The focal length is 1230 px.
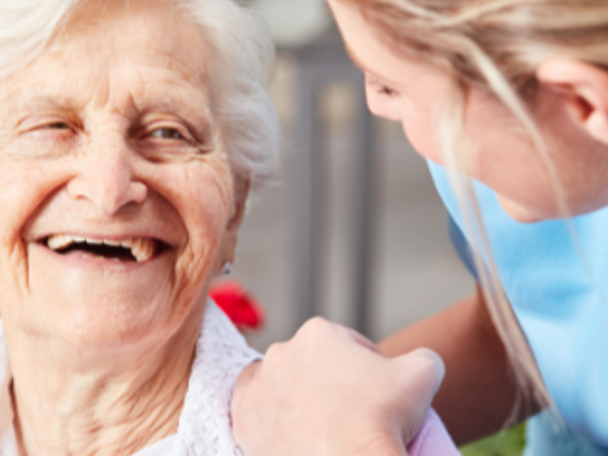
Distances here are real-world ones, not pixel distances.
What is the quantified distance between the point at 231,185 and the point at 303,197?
7.09 feet

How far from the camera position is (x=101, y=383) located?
1289 millimetres

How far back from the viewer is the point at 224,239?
1.34m

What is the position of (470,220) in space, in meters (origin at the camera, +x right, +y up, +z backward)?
(0.13, 0.01, -1.02)

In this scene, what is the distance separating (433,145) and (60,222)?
1.40ft

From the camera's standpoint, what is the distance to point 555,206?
0.96 meters

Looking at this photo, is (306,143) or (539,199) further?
(306,143)

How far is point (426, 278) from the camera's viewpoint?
5178mm

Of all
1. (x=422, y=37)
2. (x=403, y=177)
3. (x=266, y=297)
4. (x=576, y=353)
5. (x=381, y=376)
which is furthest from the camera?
(x=403, y=177)

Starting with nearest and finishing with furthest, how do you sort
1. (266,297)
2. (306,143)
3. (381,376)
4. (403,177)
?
(381,376)
(306,143)
(266,297)
(403,177)

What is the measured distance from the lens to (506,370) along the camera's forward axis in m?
1.50

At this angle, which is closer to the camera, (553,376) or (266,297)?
(553,376)

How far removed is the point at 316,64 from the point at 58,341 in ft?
6.75

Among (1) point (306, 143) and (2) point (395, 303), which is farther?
(2) point (395, 303)

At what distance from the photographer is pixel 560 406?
1.33 m

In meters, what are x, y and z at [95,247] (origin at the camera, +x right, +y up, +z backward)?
(-0.21, -0.02, -1.25)

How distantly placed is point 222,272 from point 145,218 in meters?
0.18

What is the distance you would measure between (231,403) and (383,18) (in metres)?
0.49

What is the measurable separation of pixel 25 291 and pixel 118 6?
303 millimetres

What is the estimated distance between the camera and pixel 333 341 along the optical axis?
1.09m

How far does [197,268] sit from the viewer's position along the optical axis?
4.16 feet

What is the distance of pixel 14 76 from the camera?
123 centimetres

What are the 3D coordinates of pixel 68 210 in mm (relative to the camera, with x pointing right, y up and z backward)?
(-236, 17, -1223)
